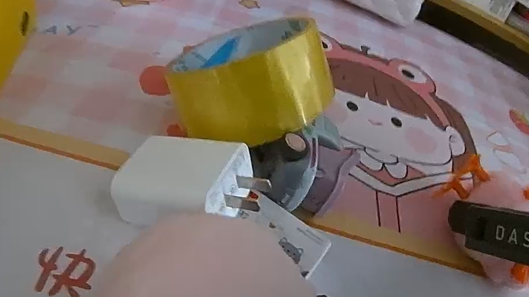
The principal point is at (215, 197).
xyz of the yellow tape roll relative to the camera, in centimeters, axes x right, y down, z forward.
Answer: (1.9, -5.4, 19.1)
